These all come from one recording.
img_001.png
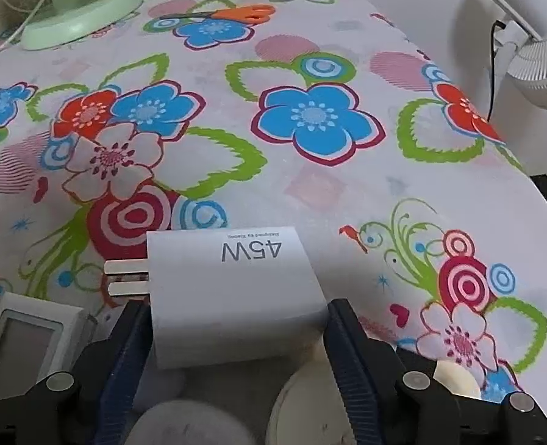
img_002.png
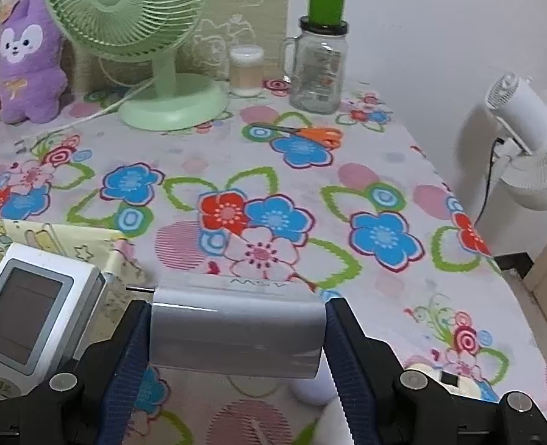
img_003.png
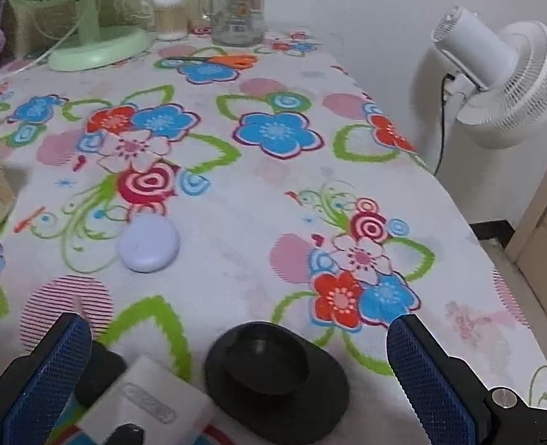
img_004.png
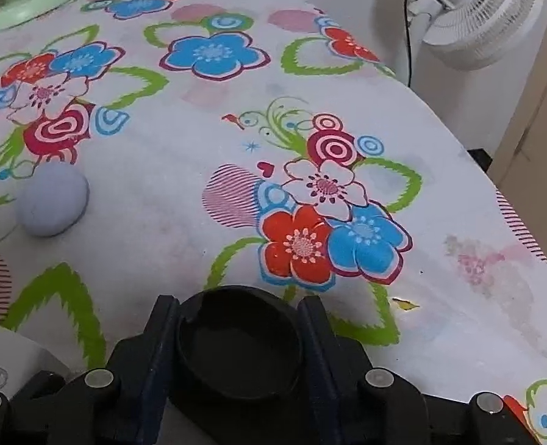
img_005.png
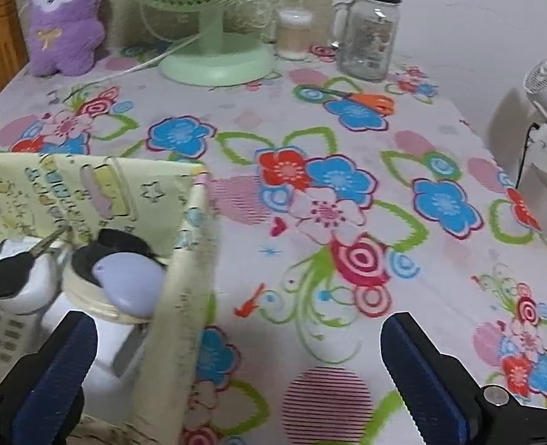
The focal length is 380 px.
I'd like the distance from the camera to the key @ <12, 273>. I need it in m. 0.189
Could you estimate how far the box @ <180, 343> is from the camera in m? 0.155
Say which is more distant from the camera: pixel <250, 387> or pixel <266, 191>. pixel <266, 191>
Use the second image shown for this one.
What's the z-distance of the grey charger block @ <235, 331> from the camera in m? 0.111
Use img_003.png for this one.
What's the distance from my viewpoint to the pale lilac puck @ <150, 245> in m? 0.219
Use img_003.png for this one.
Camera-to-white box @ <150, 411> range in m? 0.132
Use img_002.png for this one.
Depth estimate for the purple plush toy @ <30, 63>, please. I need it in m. 0.455
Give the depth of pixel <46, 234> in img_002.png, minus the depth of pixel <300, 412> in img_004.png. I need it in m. 0.116
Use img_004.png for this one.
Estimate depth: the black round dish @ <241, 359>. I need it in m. 0.111
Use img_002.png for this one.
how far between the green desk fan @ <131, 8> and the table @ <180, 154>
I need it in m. 0.192
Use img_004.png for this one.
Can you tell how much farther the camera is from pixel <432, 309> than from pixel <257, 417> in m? 0.032
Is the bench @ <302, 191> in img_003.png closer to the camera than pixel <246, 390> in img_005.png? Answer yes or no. no
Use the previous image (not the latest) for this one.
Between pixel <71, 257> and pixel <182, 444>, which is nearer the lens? pixel <182, 444>
